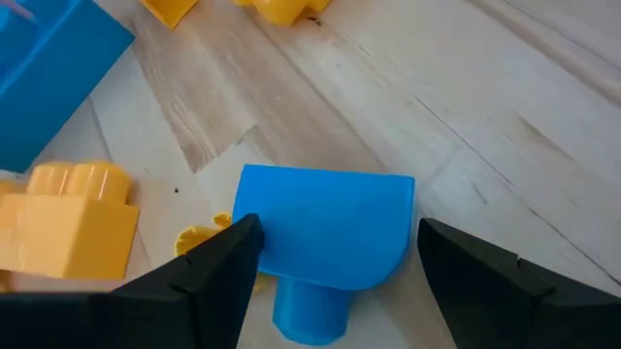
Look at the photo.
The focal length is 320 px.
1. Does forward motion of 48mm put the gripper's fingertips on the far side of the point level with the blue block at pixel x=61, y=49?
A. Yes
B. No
B
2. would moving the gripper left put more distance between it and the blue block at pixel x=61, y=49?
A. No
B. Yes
A
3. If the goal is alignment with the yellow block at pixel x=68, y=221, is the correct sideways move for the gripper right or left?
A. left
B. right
A
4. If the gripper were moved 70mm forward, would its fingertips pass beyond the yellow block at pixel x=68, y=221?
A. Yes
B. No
A
